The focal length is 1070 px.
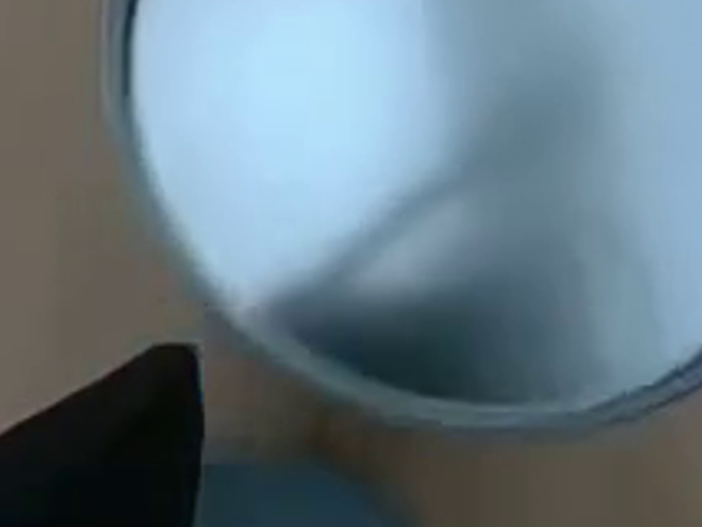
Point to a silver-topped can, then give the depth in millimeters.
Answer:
[482, 116], 100 millimeters

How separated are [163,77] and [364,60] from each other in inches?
0.73

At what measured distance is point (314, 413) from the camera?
184mm

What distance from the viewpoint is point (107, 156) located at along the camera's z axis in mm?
190

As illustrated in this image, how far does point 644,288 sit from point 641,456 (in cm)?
9.5

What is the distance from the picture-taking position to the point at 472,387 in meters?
0.094

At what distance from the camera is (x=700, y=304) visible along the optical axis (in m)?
0.096

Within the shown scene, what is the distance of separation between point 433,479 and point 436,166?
0.095 m

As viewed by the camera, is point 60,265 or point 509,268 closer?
point 509,268

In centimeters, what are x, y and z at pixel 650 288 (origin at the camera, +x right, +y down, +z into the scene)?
(2.8, 0.2, 9.6)

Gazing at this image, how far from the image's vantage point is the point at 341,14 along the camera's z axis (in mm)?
99

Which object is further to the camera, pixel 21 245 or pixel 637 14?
pixel 21 245

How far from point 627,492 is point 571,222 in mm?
98

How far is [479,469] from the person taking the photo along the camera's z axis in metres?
0.183

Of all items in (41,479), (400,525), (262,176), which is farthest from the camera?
(400,525)

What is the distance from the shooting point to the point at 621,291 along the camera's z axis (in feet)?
0.316

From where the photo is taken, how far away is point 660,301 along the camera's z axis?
0.096m

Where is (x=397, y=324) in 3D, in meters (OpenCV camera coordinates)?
(0.004, 0.005, 0.095)
